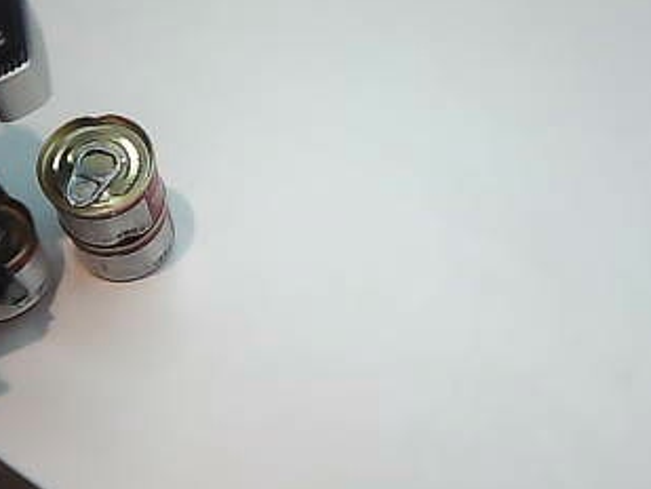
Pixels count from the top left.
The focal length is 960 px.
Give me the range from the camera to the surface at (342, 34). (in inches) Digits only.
22.0
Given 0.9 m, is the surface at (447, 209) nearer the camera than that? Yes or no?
yes
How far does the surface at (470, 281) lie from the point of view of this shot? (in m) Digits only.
0.484
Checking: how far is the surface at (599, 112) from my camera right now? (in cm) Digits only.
53.1
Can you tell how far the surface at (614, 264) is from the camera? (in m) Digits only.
0.488
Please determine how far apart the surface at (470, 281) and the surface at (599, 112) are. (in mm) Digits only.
126
